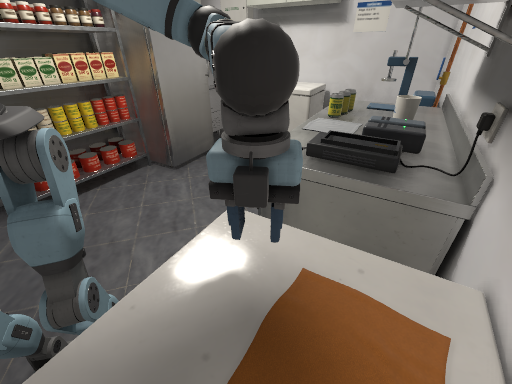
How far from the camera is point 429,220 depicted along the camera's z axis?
25.32 inches

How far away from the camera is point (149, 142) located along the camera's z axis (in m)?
2.81

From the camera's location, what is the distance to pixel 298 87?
2.51 metres

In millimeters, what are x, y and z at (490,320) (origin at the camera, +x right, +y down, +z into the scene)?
(383, 210, 401)

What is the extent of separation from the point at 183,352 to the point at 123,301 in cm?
14.9

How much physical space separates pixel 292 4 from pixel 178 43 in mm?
1237

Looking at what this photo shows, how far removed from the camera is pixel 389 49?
7.864 feet

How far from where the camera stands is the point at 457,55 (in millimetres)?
1573

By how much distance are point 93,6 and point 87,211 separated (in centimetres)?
192.6

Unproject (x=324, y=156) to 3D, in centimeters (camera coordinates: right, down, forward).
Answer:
(22.4, -11.6, 80.4)

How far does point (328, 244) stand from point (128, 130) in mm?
3024

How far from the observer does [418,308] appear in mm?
410

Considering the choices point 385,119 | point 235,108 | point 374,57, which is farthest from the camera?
point 374,57

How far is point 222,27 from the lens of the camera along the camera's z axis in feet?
0.75

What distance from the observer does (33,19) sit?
1.77 meters

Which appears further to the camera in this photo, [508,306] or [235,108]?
[508,306]

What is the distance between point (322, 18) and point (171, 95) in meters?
1.76

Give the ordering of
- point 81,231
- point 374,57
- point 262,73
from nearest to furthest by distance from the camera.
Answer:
point 262,73, point 81,231, point 374,57

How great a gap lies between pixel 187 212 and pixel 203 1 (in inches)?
109.74

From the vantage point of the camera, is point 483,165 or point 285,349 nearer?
point 285,349

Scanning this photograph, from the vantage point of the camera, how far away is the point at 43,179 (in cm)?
68.8

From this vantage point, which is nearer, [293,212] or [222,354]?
[222,354]

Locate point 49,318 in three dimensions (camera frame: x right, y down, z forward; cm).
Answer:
(-58.8, 36.0, 69.9)
